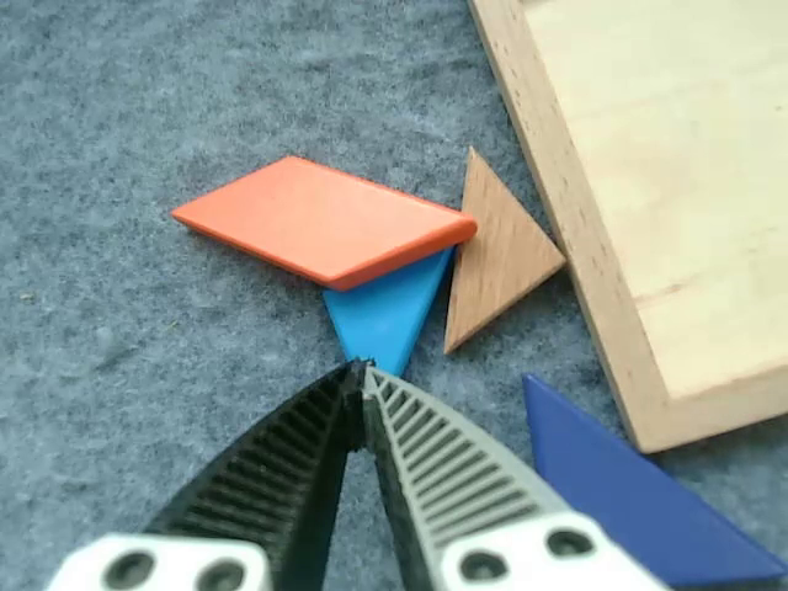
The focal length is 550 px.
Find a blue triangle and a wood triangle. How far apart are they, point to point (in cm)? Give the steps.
Blue triangle: at (387, 314), depth ≈ 12.4 cm
Wood triangle: at (496, 253), depth ≈ 12.0 cm
Offset across the image ≈ 2.7 cm
Depth offset = 12.4 − 12.0 = 0.4 cm
Total distance = √(offset across the image² + depth offset²) = √(2.7² + 0.4²) = 2.7 cm
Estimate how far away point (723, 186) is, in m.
0.121
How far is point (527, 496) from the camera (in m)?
0.080
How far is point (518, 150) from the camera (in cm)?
13.2
